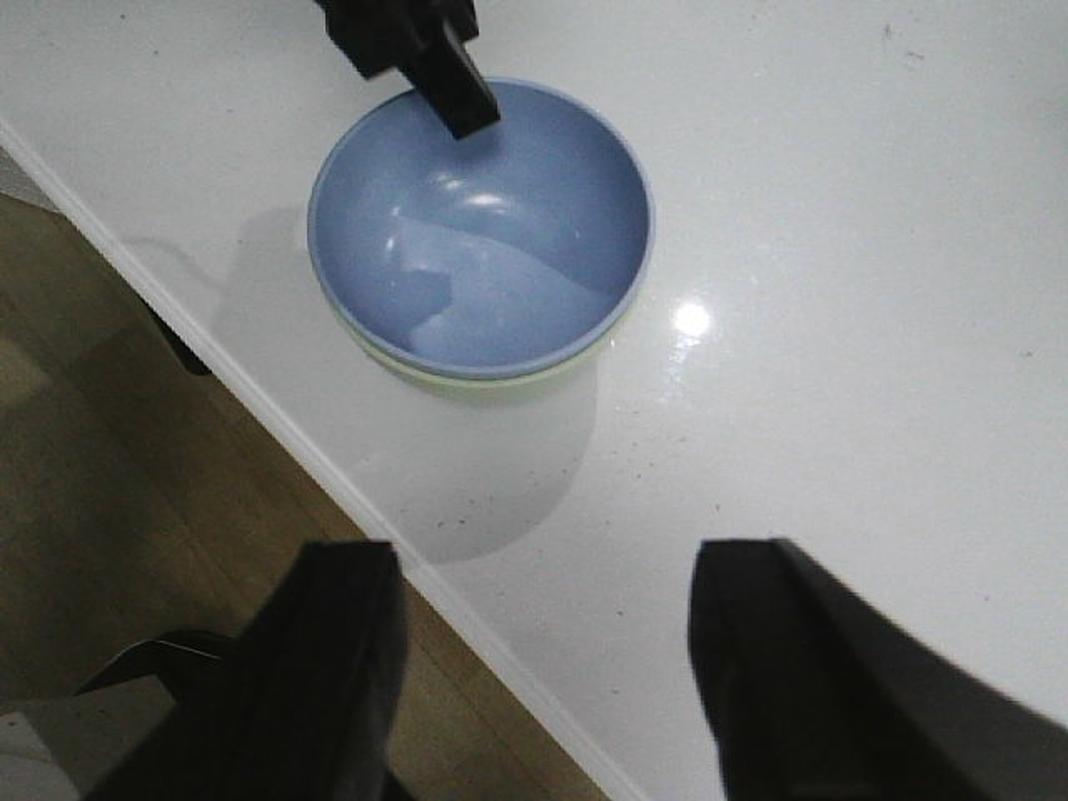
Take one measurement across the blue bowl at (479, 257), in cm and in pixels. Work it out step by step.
Physical span ≈ 13.2 cm
Edges: (312, 255), (649, 210)
Span in the image = √((649 − 312)² + (255 − 210)²) = 340 px
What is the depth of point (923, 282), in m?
0.40
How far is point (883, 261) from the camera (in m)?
0.41
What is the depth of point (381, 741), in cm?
9.4
